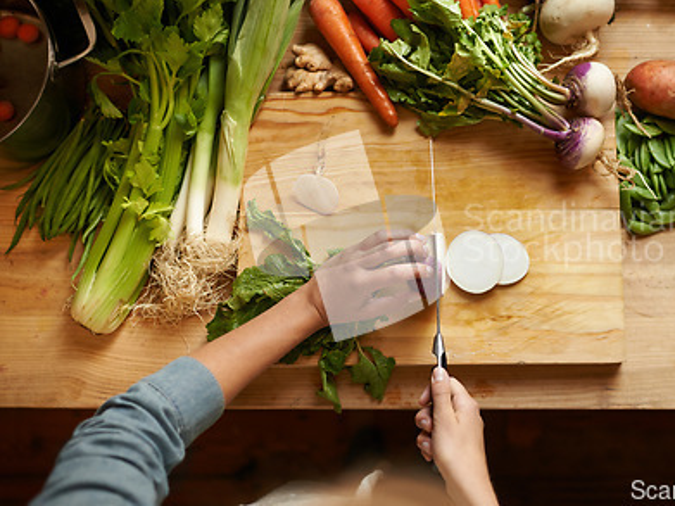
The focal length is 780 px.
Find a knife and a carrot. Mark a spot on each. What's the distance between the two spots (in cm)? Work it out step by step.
Knife: pixel (439, 271), depth ≈ 84.7 cm
Carrot: pixel (351, 52), depth ≈ 90.3 cm
Gap across the image ≈ 26.8 cm
Depth gap = 90.3 - 84.7 = 5.6 cm
Total distance = √(gap across the image² + depth gap²) = √(26.8² + 5.6²) = 27.4 cm
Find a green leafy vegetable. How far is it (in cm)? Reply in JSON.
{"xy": [282, 285], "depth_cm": 84.6}
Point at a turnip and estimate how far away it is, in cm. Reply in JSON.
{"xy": [491, 76], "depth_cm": 85.0}
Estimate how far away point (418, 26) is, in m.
0.879
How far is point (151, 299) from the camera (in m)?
0.884
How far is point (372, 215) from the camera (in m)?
0.889
